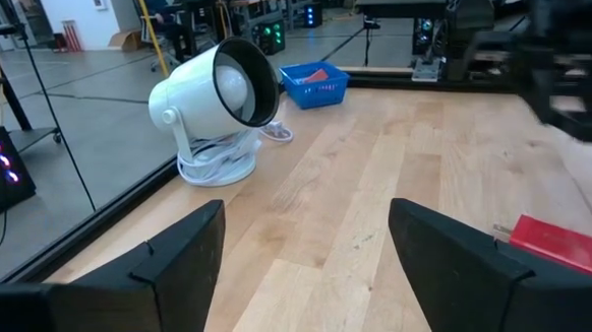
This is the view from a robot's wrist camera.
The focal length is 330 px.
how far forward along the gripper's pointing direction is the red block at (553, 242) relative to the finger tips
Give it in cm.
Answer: ~13.3 centimetres.
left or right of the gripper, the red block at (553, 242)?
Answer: Right.
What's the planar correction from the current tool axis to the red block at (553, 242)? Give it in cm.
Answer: 22.1 centimetres right, 10.7 centimetres down.
